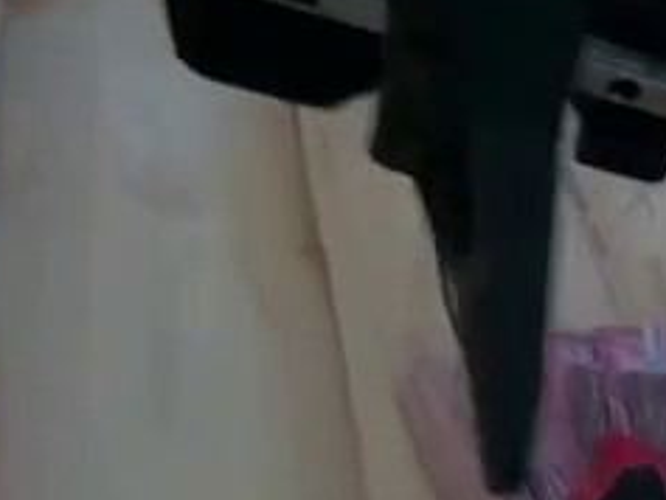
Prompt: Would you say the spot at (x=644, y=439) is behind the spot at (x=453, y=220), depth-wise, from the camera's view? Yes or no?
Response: Yes

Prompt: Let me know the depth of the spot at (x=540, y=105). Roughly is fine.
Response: ~14 cm

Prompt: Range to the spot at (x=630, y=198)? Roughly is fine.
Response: ~50 cm

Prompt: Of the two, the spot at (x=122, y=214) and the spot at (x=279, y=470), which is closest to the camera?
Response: The spot at (x=279, y=470)

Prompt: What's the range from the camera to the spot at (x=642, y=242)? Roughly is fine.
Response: ~47 cm

